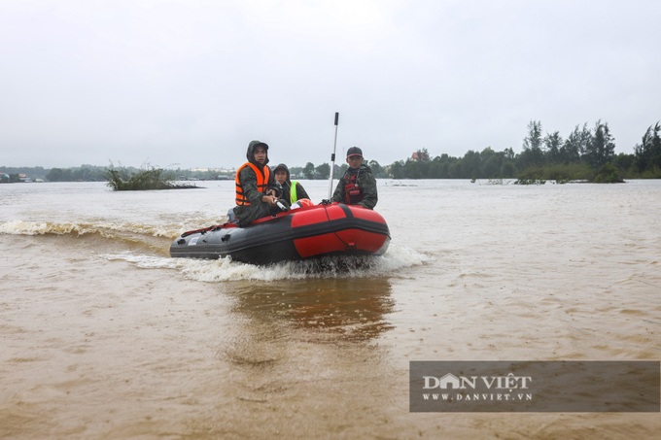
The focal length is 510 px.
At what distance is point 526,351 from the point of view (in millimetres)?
3359

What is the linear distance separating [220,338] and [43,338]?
4.37 feet

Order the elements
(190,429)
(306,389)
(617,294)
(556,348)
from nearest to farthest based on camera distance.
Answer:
(190,429), (306,389), (556,348), (617,294)

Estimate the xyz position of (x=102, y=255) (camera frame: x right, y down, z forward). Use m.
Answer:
(-3.72, 0.59, 8.27)

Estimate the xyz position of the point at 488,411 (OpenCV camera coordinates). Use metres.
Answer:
(0.80, 0.97, 2.55)

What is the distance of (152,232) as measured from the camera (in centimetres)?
1120

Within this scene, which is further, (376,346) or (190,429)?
(376,346)

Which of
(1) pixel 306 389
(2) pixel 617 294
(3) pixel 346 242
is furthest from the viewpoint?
(3) pixel 346 242

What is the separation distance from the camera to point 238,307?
15.8 feet

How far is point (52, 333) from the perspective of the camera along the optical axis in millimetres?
3947

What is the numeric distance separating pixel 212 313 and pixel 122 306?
953 mm

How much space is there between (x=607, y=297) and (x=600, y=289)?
1.15 feet

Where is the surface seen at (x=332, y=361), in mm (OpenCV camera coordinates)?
(16, 914, 3258)

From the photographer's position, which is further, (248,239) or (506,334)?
(248,239)

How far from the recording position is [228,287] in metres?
5.76

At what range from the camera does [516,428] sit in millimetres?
2375

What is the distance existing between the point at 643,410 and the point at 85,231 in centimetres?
1093

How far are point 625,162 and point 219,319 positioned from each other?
245 feet

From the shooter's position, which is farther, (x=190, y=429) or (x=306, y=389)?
(x=306, y=389)

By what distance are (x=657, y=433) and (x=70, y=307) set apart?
4.69 meters

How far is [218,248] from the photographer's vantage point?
22.4 ft

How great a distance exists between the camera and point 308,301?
497 cm

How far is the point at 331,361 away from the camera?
128 inches
